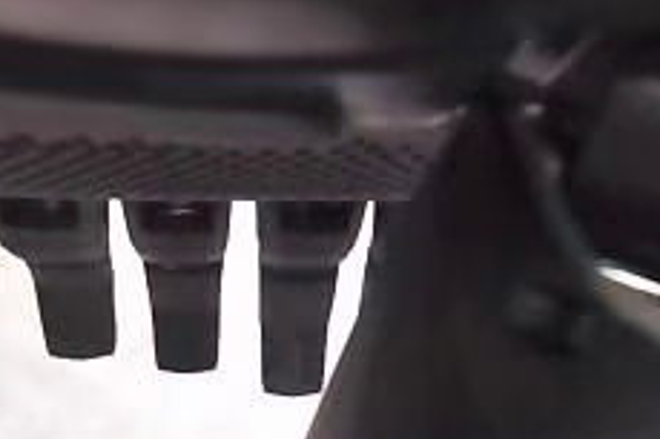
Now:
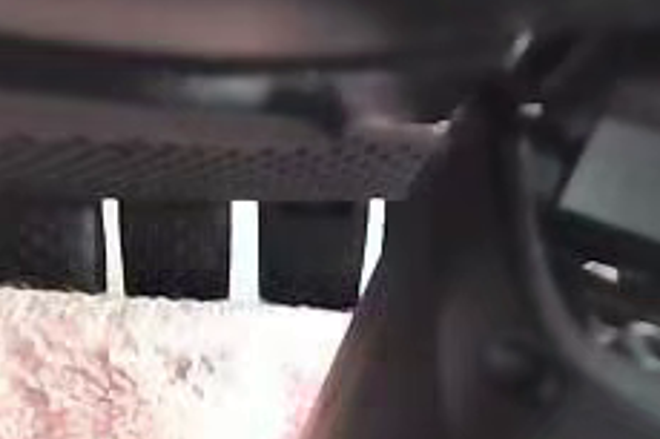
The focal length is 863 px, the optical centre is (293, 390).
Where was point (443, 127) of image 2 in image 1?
on the gripper
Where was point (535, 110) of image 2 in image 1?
on the gripper
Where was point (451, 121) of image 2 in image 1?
on the gripper
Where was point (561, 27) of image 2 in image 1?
on the gripper
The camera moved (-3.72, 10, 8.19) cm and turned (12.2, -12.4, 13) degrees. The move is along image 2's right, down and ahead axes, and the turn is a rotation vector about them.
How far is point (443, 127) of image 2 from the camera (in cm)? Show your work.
Match in image 1: it moves with the camera, so can't triangulate
Depth by eye ≈ 6.0 cm
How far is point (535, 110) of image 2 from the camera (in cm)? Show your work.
Match in image 1: it moves with the camera, so can't triangulate
Depth by eye ≈ 5.9 cm
